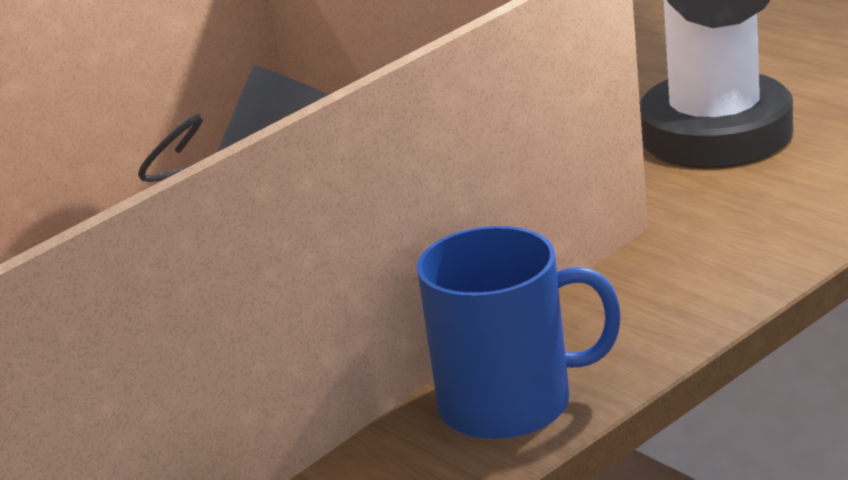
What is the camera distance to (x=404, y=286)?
3.328 feet

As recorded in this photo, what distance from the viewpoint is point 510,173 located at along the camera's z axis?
106.5cm

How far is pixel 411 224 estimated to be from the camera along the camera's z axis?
3.296 ft

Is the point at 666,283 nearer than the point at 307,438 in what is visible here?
No

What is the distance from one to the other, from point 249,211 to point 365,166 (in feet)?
0.30

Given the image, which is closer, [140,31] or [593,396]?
[593,396]

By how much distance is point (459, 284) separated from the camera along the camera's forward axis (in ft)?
3.37

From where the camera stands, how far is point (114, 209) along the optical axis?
33.00 inches

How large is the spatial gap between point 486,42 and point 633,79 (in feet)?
0.55

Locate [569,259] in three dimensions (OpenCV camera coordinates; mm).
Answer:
(104, 14, 1138)

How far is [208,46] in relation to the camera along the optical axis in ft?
4.44

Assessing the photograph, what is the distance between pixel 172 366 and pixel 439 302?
0.17m

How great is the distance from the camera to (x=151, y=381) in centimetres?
87.9

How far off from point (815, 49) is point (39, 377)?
879 mm

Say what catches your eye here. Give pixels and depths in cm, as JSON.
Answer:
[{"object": "mug", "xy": [503, 331], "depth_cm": 95.3}]

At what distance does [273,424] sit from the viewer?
95.8cm

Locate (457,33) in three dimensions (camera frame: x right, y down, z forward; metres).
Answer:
(0.021, -0.129, 0.998)

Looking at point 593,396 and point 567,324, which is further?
point 567,324
